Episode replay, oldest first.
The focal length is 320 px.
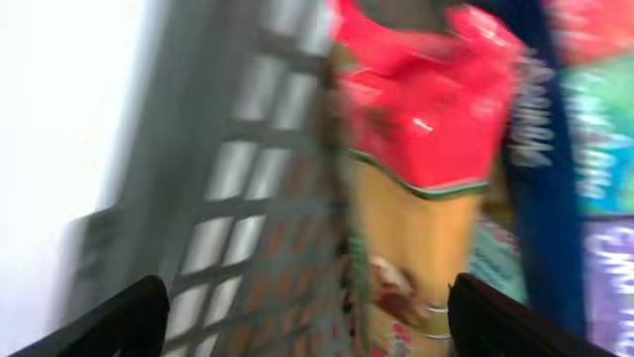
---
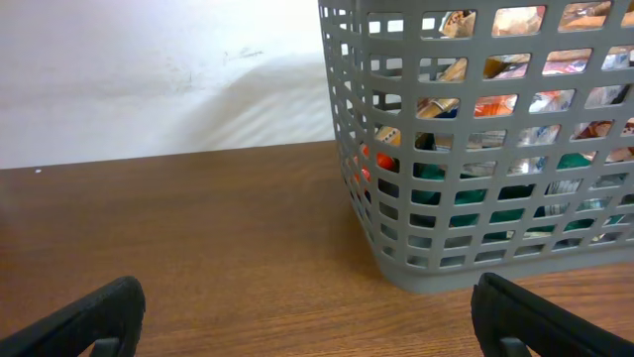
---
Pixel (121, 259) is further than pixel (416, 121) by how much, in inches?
Approximately 6.6 in.
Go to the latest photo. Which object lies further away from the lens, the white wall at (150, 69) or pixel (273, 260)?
The white wall at (150, 69).
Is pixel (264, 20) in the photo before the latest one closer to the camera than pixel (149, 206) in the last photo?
Yes.
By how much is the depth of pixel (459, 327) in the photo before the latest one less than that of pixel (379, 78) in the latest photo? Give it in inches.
4.3 in.
